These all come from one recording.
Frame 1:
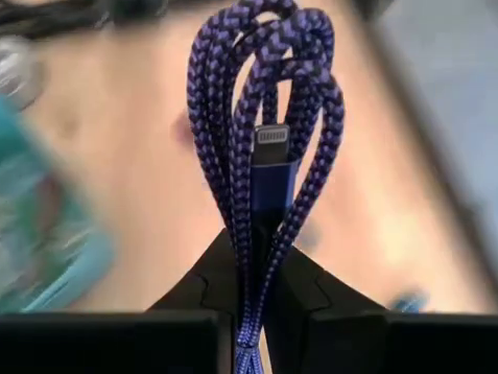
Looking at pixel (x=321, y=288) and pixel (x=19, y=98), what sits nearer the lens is pixel (x=321, y=288).
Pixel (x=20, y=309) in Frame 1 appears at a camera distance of 39.8 centimeters.
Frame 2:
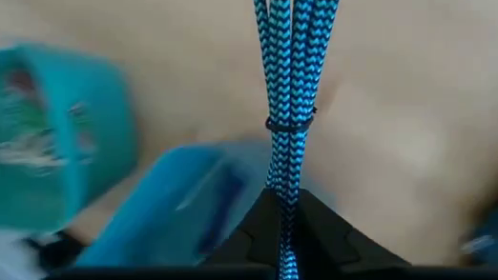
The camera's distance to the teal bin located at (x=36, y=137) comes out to 43.4 centimeters.
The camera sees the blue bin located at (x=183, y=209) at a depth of 38.4 centimeters.
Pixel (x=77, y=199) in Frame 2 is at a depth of 30.8 centimeters.
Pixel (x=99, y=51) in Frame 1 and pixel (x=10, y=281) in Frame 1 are 39.1 centimeters apart.
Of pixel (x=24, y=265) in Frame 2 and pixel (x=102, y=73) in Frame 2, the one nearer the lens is pixel (x=102, y=73) in Frame 2.
